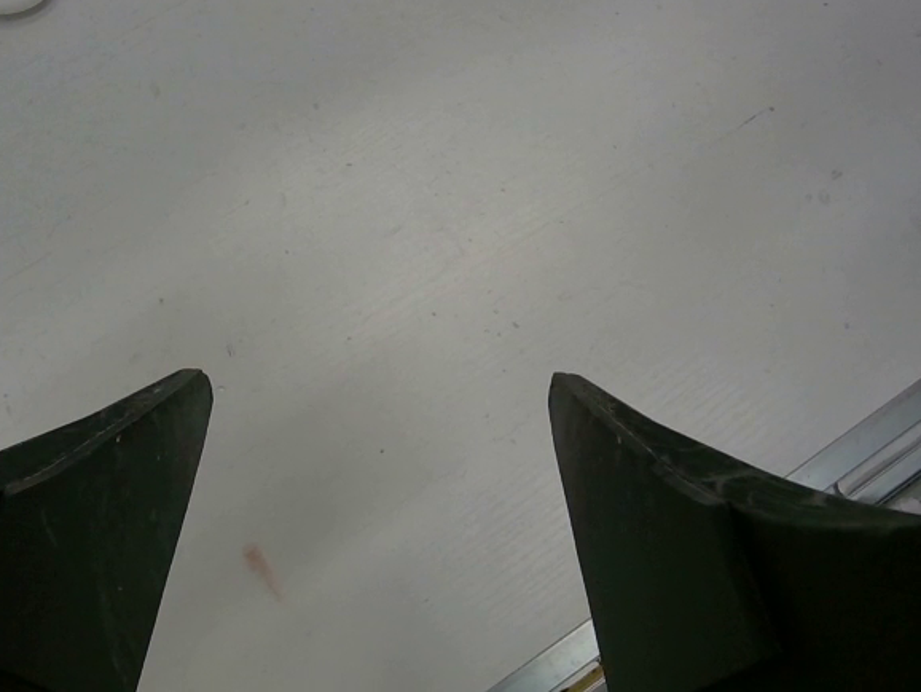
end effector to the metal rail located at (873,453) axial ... 6.0 cm
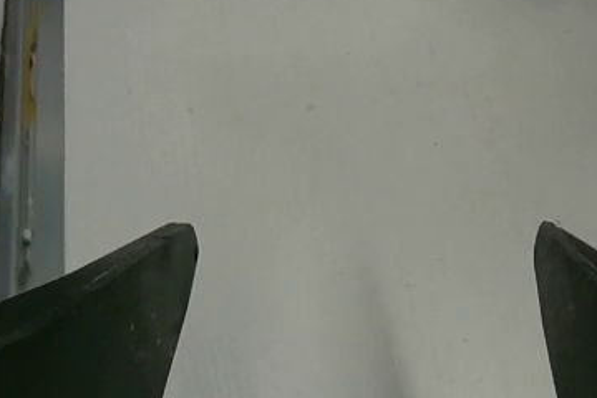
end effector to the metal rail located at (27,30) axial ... 22.5 cm
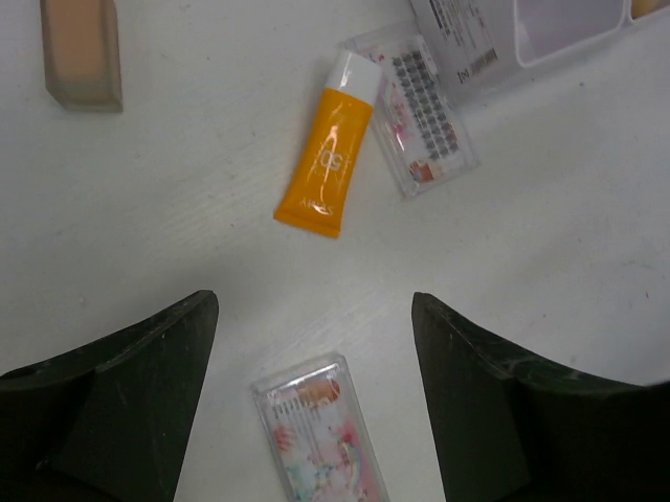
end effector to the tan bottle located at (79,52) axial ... 13.3 cm
